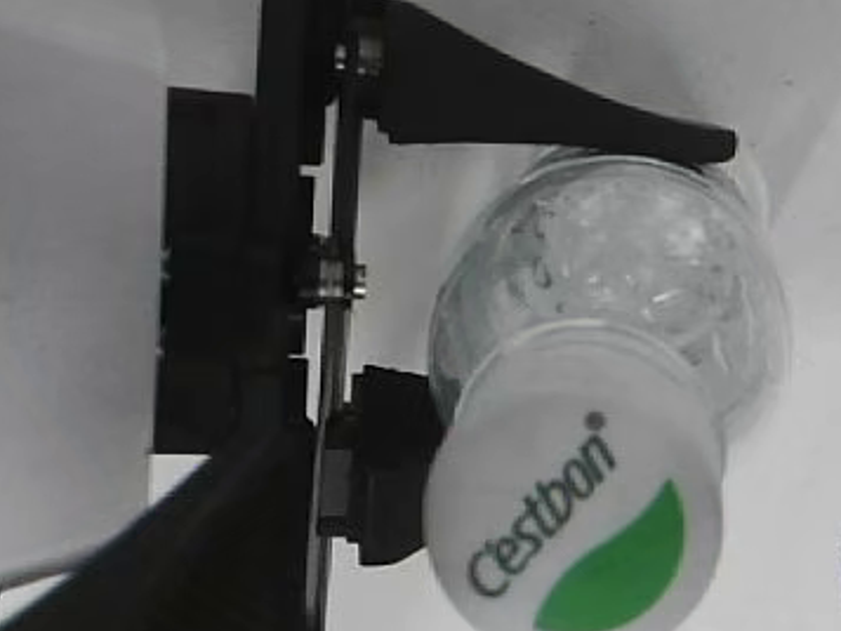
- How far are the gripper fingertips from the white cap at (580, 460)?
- ~8 millimetres
